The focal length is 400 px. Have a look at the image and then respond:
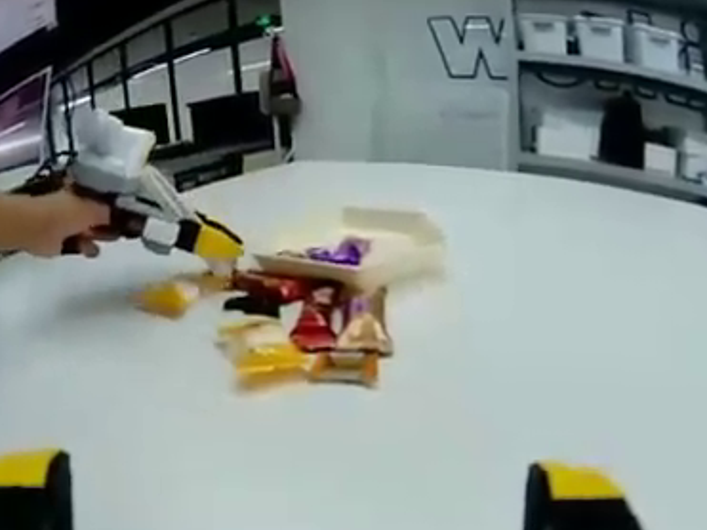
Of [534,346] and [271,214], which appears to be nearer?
[534,346]

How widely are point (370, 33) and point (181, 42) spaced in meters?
2.111

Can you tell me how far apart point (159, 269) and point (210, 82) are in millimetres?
3491

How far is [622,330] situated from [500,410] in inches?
6.40

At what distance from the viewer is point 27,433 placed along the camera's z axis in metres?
0.178

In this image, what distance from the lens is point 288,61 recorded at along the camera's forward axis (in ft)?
7.807

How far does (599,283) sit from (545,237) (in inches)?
5.93

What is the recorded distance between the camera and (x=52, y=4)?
46.8 cm

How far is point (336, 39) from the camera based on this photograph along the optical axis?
7.683ft

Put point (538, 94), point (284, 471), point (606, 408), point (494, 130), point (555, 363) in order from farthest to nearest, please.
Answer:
point (494, 130)
point (538, 94)
point (555, 363)
point (606, 408)
point (284, 471)

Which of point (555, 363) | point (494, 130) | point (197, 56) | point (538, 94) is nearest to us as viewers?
point (555, 363)

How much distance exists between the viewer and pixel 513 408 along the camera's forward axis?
0.217 m

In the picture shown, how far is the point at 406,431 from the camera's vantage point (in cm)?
20.6

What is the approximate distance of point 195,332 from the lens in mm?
310

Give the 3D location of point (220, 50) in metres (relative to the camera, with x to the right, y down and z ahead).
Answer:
(-1.144, -1.987, 3.152)

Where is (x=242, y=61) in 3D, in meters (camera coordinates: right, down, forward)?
(-0.912, -1.811, 3.127)

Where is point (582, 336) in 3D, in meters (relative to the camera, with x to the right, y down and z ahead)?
(0.187, 0.055, 0.283)

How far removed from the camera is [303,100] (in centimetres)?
256.5

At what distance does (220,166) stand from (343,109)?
0.894 metres

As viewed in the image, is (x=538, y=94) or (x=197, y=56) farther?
(x=197, y=56)

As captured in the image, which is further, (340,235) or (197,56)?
(197,56)

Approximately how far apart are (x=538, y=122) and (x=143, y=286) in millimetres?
2396

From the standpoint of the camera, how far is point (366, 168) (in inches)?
44.35
